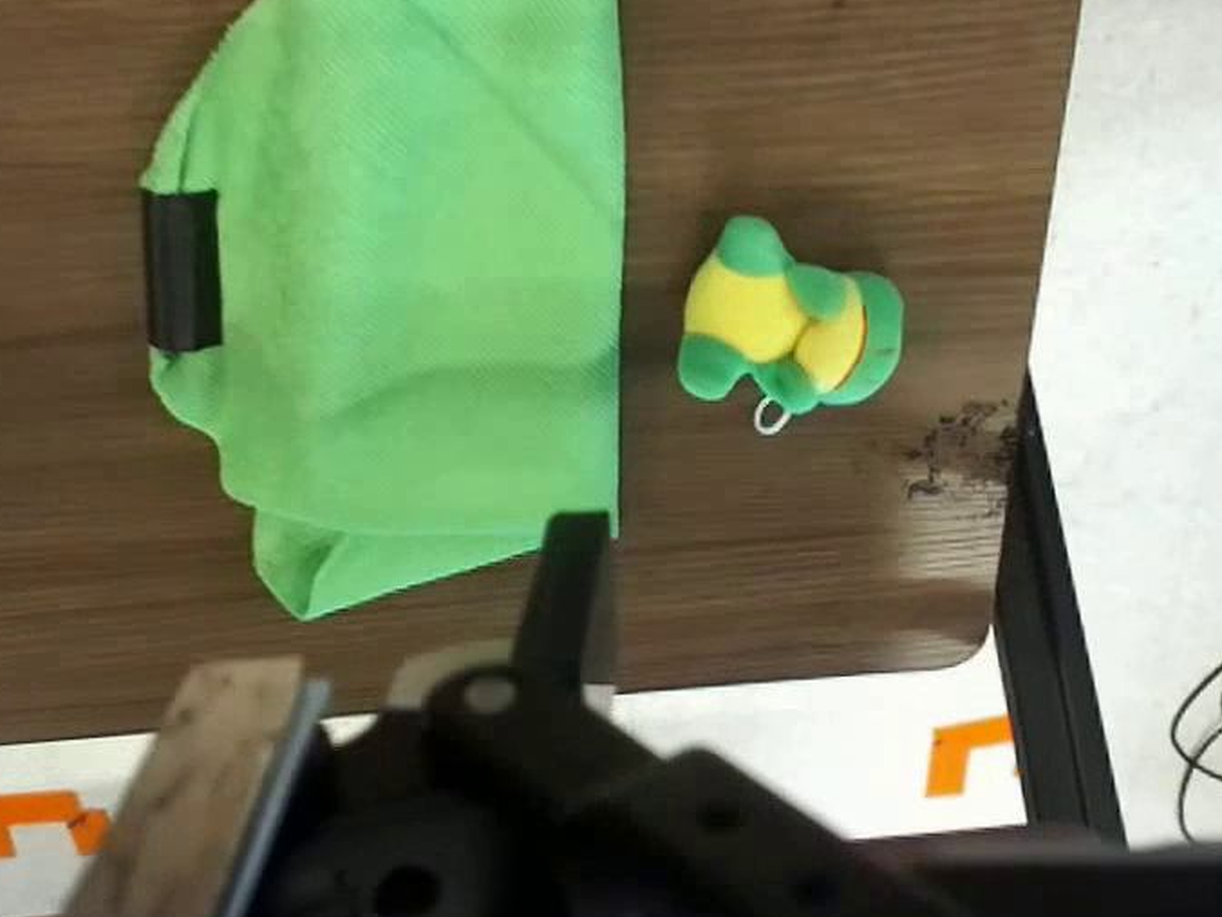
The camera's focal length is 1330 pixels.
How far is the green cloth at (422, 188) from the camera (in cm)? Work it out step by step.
Real span ≈ 12.5 cm
Endpoints: (148, 166), (624, 205)
Span in the image = sqrt((624 - 148)^2 + (205 - 166)^2) = 478 px
Distance = focal length * real span / span in the image = 1330 * 12.5 / 478 = 34.8 cm
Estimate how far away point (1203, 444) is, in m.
1.401
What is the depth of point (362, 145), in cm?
33.8
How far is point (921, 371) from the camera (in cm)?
42.3
